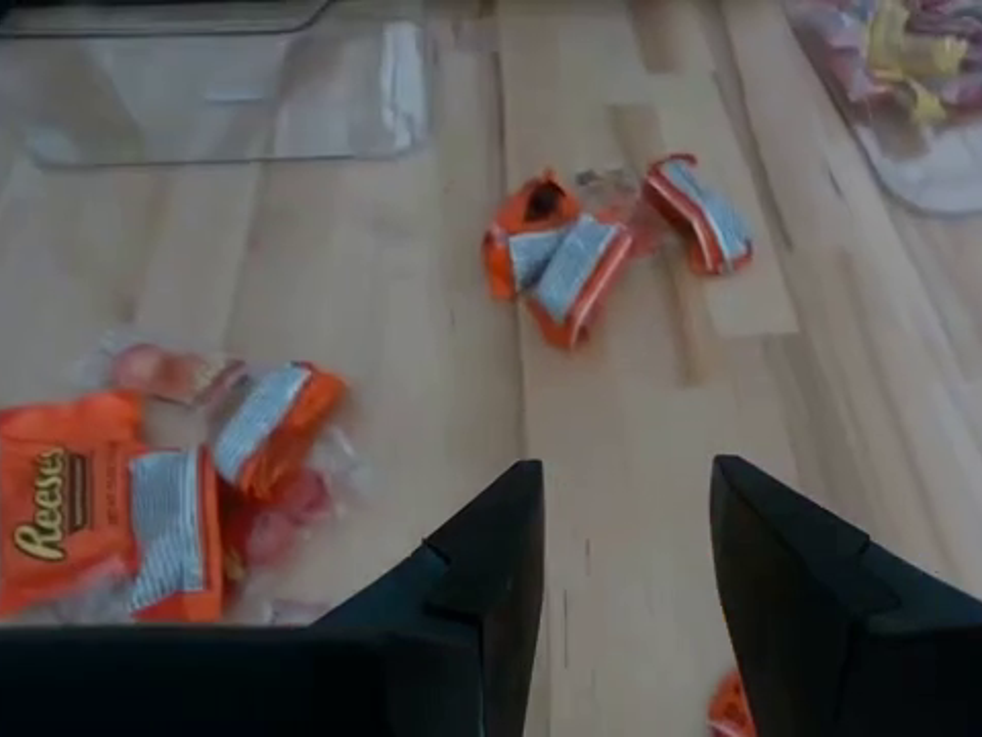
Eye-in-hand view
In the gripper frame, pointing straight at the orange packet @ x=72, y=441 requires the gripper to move down.
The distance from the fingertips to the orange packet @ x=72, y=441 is 25.9 centimeters.
